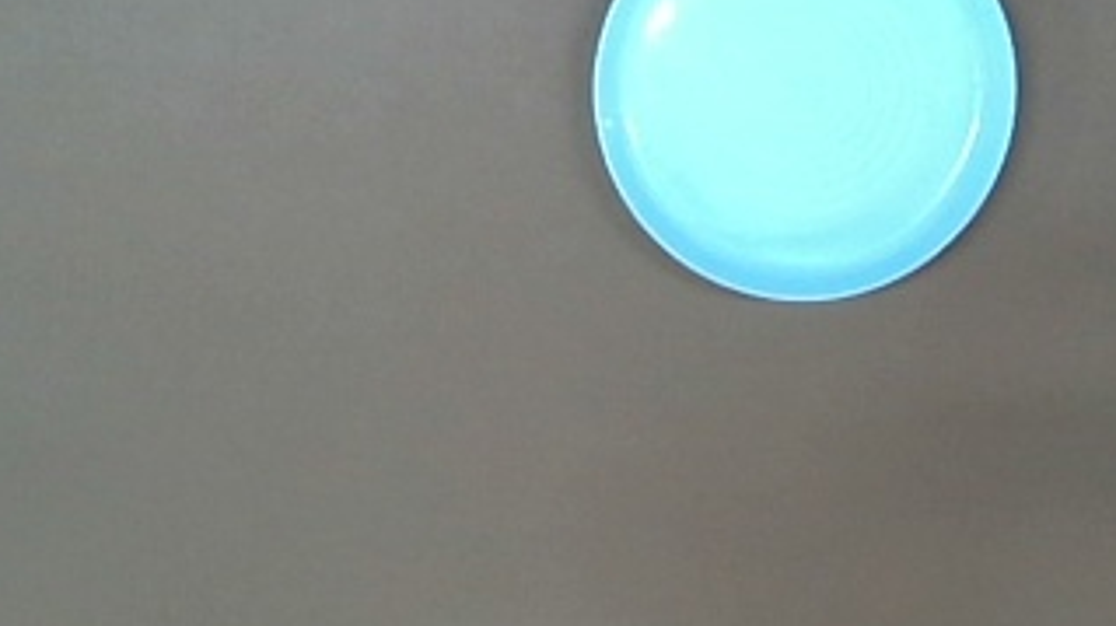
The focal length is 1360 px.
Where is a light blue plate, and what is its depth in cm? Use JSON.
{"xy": [806, 85], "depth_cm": 61.3}
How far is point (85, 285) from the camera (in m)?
0.638
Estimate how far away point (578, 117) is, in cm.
62.3
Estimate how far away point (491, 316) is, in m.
0.635
